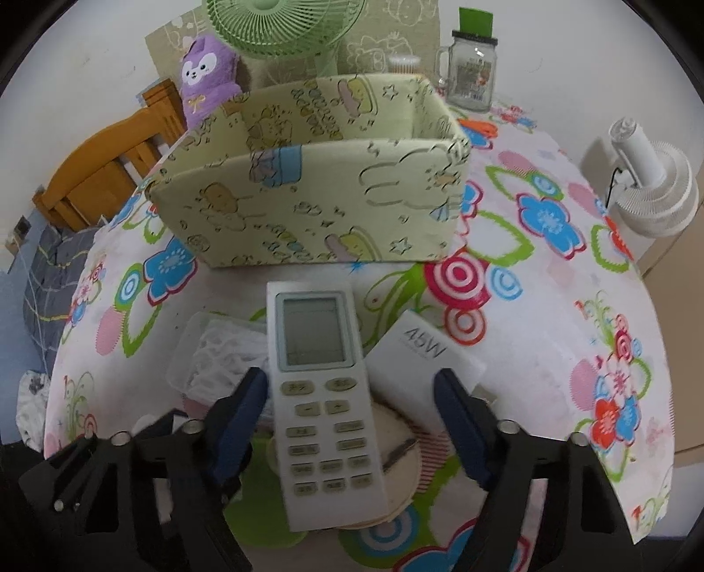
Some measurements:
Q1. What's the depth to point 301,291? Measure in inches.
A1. The z-distance from the camera to point 301,291 is 5.3 in.

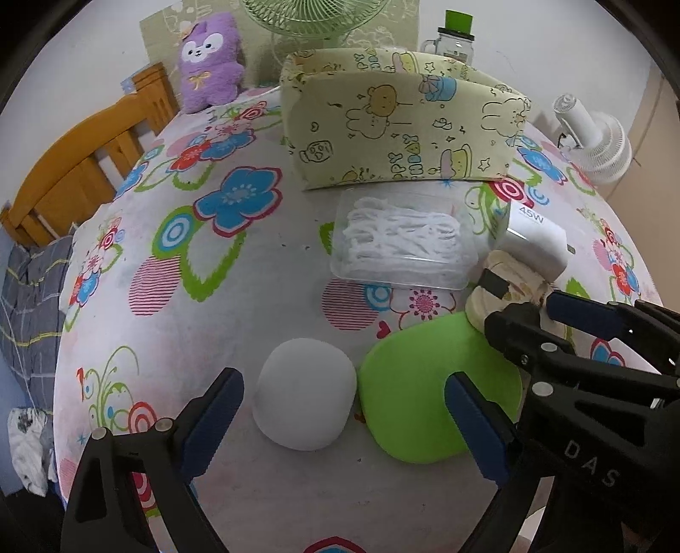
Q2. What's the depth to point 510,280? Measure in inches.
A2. The z-distance from the camera to point 510,280 is 5.6 in.

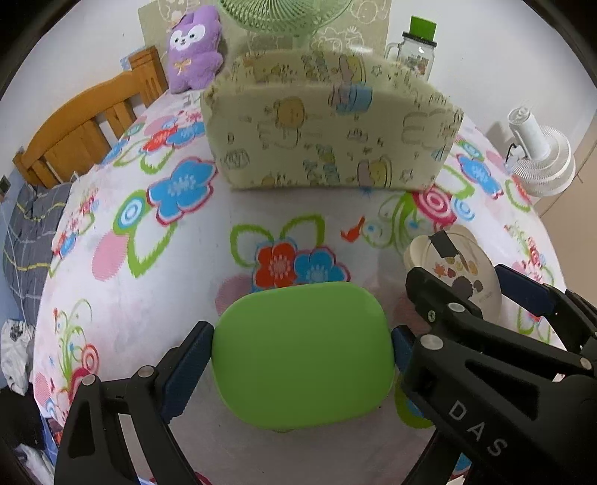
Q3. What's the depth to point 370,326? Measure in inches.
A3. The z-distance from the camera to point 370,326 is 4.1 in.

